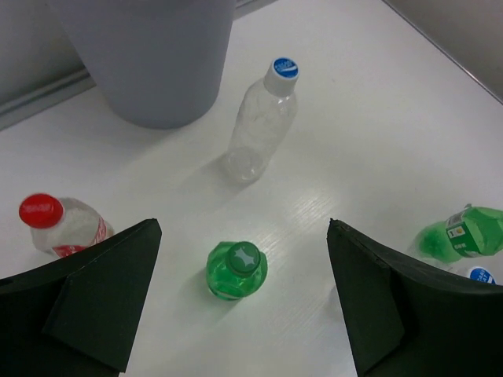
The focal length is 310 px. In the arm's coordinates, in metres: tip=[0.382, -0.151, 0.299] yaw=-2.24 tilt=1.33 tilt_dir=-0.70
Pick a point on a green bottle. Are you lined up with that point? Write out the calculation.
Green bottle: at (236, 266)
Where the gripper would land if lowered straight down: (227, 284)
Error right in the picture ≈ 0.007 m
Error up in the picture ≈ 0.008 m
Picture right, in the arm's axes = (cos(yaw), sin(yaw)) = (cos(-2.24), sin(-2.24)) = (-0.620, -0.784)
Picture up, in the arm's axes = (-sin(yaw), cos(yaw)) = (0.784, -0.620)
Move = error right × picture right + error up × picture up = 0.007 × (-0.620, -0.784) + 0.008 × (0.784, -0.620) = (0.002, -0.010) m
Goal = tip + move = (0.382, -0.151) + (0.002, -0.010) = (0.384, -0.161) m
Length of the move = √(0.002² + (-0.010)²) = 0.010 m
Lined up (within 0.02 m)? 0.010 < 0.02, so yes
